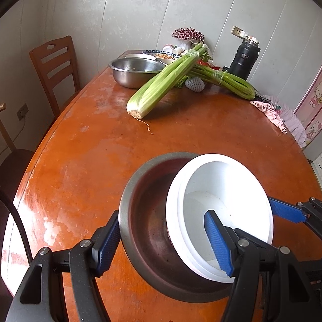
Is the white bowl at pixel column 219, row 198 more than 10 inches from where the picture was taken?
no
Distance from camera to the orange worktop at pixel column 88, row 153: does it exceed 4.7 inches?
yes
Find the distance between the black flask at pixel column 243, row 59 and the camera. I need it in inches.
19.9
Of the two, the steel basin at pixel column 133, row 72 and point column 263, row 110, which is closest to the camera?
steel basin at pixel column 133, row 72
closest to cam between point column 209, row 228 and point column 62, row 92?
point column 209, row 228
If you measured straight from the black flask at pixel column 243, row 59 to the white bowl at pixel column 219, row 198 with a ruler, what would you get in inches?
27.2
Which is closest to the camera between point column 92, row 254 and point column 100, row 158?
point column 92, row 254
